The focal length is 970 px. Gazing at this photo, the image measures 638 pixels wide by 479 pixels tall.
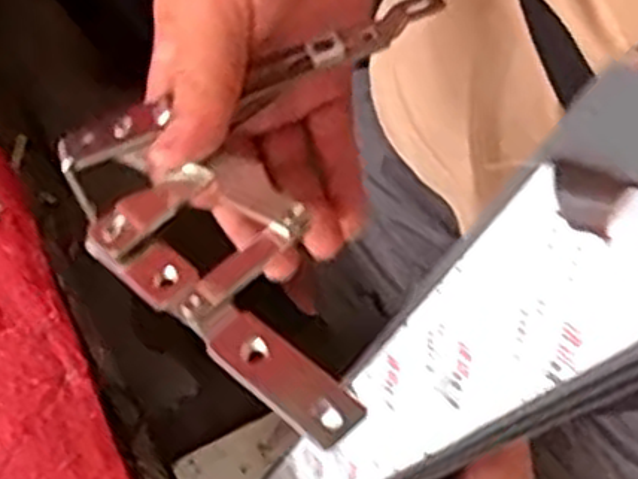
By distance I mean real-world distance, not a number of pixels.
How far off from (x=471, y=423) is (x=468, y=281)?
79 millimetres

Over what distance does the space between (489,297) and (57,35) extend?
1138 mm

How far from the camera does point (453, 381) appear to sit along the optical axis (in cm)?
31.9

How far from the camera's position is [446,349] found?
310mm

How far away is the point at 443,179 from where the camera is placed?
0.564 m

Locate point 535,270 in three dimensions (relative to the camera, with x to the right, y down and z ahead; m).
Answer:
(0.052, 0.008, 0.237)

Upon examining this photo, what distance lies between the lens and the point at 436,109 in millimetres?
539

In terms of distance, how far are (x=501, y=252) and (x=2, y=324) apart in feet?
1.327

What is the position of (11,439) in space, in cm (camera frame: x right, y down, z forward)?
(-17.7, 11.5, 54.7)

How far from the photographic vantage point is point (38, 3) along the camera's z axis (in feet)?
4.160

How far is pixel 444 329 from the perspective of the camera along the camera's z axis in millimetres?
301

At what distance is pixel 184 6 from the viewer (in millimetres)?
357

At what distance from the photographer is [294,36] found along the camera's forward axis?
40.5cm

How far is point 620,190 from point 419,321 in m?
0.130

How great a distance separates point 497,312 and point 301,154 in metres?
0.172

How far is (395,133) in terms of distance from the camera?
22.90 inches

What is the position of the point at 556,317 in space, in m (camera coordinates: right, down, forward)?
(0.058, 0.019, 0.244)
